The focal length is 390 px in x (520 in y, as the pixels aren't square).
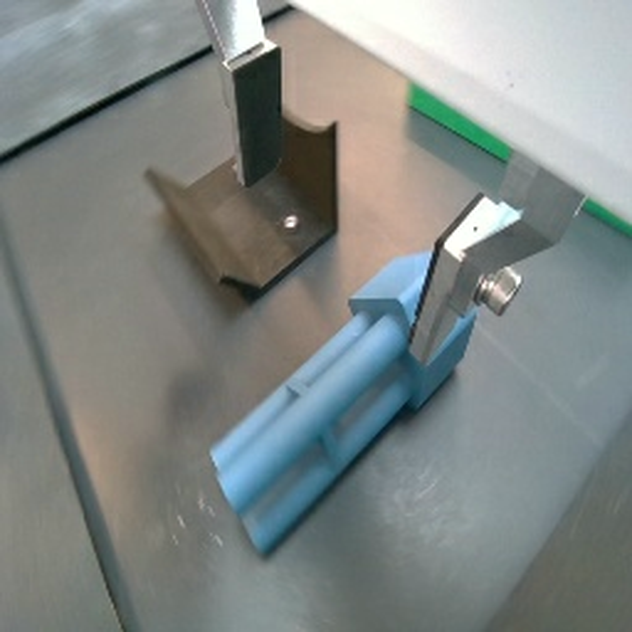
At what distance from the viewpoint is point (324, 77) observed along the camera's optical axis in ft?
1.417

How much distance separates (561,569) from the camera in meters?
0.180

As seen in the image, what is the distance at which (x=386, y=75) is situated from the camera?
42.5 cm

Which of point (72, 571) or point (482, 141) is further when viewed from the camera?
point (482, 141)

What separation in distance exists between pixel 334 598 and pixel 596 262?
26.0 centimetres

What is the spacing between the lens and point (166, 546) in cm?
21.3

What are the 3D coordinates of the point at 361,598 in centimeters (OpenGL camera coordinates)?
(2.7, -10.7, -19.5)

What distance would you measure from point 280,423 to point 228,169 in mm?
227

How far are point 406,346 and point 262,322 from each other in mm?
112

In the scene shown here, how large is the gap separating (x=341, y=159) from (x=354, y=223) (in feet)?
0.218

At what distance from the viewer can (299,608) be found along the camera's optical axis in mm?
195

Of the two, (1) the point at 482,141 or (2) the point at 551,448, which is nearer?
(2) the point at 551,448

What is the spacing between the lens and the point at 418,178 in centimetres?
34.2

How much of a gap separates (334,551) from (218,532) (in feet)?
0.213

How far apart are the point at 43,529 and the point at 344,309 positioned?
0.664ft

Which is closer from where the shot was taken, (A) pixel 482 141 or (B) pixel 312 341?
(B) pixel 312 341

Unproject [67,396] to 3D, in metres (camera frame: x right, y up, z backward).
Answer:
(-0.165, -0.040, -0.263)

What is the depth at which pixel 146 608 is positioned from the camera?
7.86 inches

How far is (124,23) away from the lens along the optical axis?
43.6 centimetres

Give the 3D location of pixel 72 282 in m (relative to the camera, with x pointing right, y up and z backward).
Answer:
(-0.192, 0.022, -0.312)

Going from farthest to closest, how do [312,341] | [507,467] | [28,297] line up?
[28,297]
[312,341]
[507,467]

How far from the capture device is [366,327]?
9.12 inches

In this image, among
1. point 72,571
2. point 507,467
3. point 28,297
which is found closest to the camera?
point 72,571
